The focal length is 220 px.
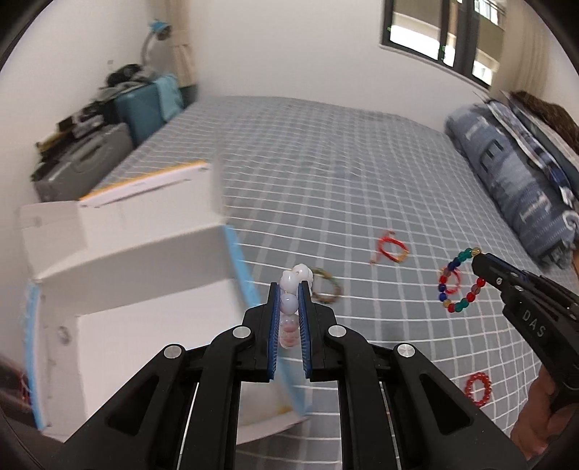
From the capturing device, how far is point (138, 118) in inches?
27.47

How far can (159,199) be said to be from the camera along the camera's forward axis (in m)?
0.420

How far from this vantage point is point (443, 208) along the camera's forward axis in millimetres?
551

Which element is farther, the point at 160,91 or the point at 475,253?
the point at 160,91

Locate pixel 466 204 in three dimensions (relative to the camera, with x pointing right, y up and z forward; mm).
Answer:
(615, 115, 581)

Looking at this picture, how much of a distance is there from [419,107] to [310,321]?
127.4 cm

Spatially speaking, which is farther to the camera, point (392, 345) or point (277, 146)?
point (277, 146)

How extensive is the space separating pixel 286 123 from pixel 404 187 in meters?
0.539

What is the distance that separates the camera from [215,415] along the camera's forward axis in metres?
0.040

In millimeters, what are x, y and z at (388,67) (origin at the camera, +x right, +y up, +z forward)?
(492, 837, 773)

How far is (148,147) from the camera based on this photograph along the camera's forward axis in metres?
0.696

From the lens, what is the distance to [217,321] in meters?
0.295

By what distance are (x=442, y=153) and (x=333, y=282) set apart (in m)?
0.907

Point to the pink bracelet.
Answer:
(291, 289)

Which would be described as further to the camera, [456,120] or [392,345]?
[456,120]

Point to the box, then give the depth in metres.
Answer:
[145, 289], 0.280 metres

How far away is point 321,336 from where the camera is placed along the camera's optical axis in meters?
0.077

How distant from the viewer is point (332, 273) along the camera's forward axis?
370mm

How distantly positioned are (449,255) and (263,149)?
632 mm
